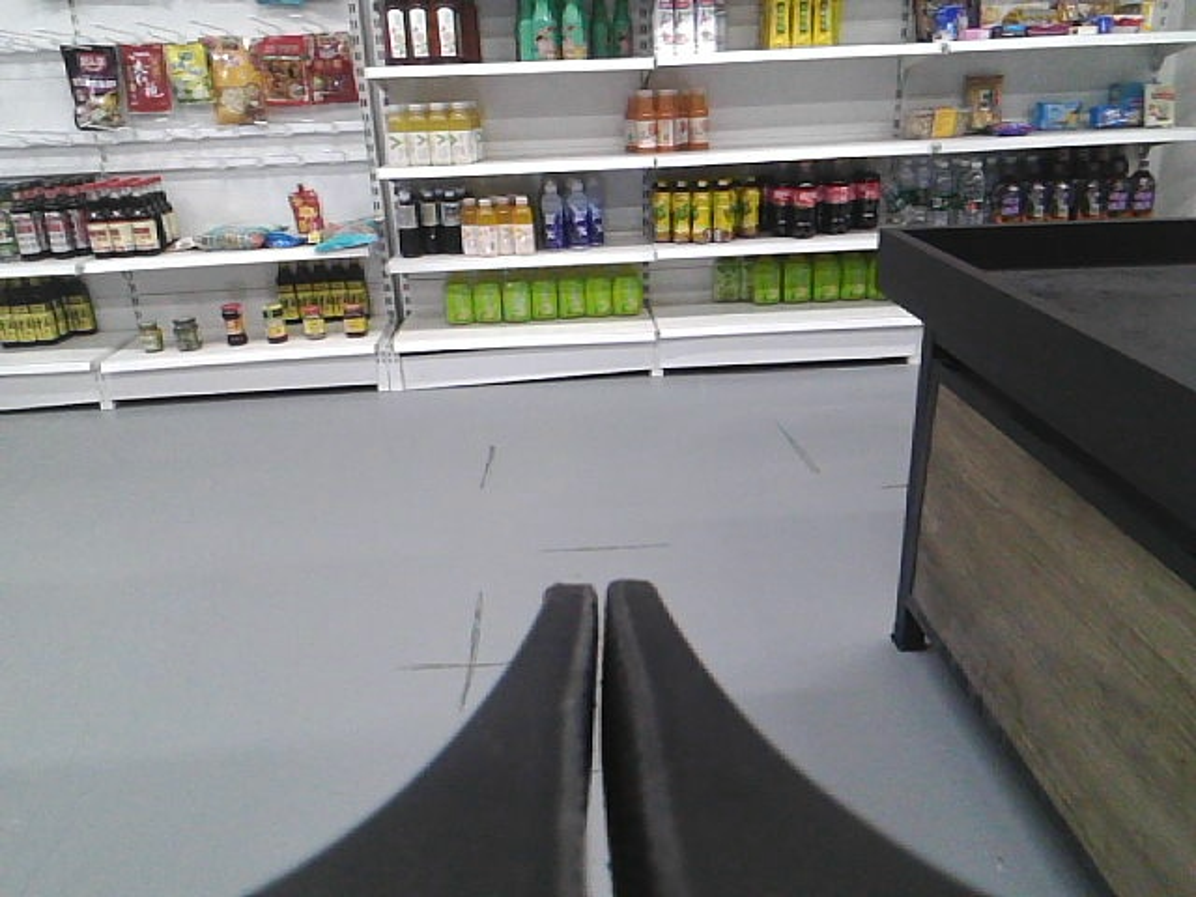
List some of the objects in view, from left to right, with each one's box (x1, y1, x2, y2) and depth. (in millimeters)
- snack bag: [60, 45, 125, 131]; 2957 mm
- snack bag: [118, 45, 172, 114]; 3000 mm
- small glass jar: [138, 320, 164, 353]; 3075 mm
- snack bag: [164, 41, 213, 105]; 2990 mm
- small glass jar: [172, 316, 202, 351]; 3036 mm
- snack bag: [204, 36, 265, 125]; 3025 mm
- small glass jar: [221, 303, 249, 346]; 3055 mm
- snack bag: [252, 36, 312, 107]; 3021 mm
- small glass jar: [262, 303, 288, 344]; 3078 mm
- small glass jar: [303, 305, 327, 340]; 3107 mm
- snack bag: [310, 32, 359, 105]; 3058 mm
- small glass jar: [344, 303, 368, 338]; 3131 mm
- green bottle: [557, 277, 587, 320]; 3192 mm
- green bottle: [585, 275, 613, 318]; 3207 mm
- white store shelf: [652, 301, 921, 370]; 3060 mm
- green bottle: [751, 256, 781, 305]; 3227 mm
- green bottle: [783, 256, 813, 303]; 3228 mm
- green bottle: [813, 254, 841, 301]; 3227 mm
- black wooden counter: [880, 221, 1196, 897]; 1142 mm

